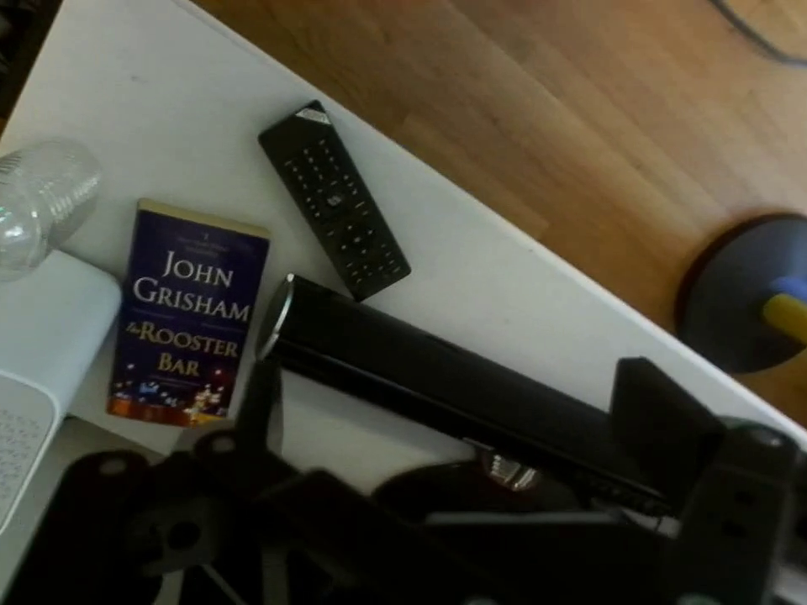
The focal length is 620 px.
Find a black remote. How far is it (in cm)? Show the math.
Position in the image: (306, 152)
Opposite edges: (287, 117), (384, 287)
Apparent span = √((384 − 287)² + (287 − 117)²) = 196 px
Actual span ≈ 15.9 cm
Depth = focal length × actual span ÷ apparent span = 620 × 15.9 ÷ 196 = 50.3 cm
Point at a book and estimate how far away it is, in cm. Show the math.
Position in the image: (197, 257)
Opposite edges: (122, 305), (247, 331)
Apparent span = √((247 − 122)² + (331 − 305)²) = 128 px
Actual span ≈ 10.4 cm
Depth = focal length × actual span ÷ apparent span = 620 × 10.4 ÷ 128 = 50.4 cm
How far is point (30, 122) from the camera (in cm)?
46.6
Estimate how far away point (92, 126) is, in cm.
47.2
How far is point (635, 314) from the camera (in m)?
0.592
